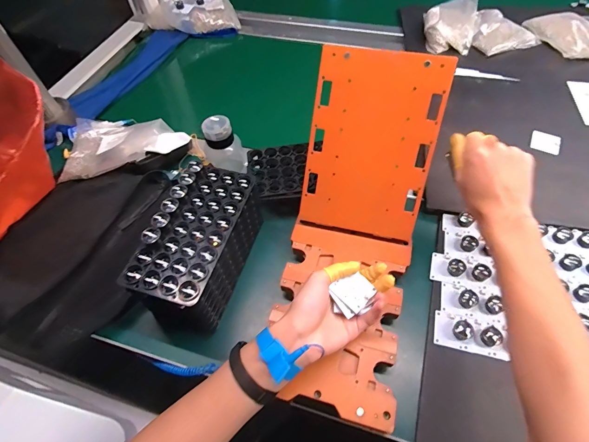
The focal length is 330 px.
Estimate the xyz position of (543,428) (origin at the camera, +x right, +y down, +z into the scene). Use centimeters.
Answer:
(18.6, 15.6, 24.8)

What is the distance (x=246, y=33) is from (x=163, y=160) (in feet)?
1.635

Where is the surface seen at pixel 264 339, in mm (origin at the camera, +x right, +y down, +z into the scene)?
(-31, 123, 342)

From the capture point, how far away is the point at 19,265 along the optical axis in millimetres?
466

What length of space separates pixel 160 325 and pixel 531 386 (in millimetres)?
422

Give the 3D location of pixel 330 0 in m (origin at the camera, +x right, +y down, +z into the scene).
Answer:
(0.135, -0.841, 1.260)

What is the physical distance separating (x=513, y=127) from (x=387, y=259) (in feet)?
1.256

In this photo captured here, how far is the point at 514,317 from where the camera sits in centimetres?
31.1

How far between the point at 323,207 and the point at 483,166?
0.663ft

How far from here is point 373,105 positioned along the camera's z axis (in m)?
0.418

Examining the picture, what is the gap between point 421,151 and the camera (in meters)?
0.423

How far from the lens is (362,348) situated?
1.299 feet

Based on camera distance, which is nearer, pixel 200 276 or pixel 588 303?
pixel 200 276

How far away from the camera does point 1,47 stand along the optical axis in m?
0.546

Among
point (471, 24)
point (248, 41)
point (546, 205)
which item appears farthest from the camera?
point (248, 41)

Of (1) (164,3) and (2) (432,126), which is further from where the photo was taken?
(1) (164,3)

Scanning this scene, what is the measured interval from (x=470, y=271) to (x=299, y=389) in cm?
28.6

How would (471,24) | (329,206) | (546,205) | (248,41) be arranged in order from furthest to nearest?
(248,41) > (471,24) > (546,205) > (329,206)

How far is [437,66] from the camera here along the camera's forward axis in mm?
393

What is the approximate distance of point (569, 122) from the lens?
61.2 centimetres

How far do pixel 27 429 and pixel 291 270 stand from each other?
40.3 cm

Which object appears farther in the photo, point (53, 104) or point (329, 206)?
point (53, 104)

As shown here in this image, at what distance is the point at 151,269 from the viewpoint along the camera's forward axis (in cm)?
38.7
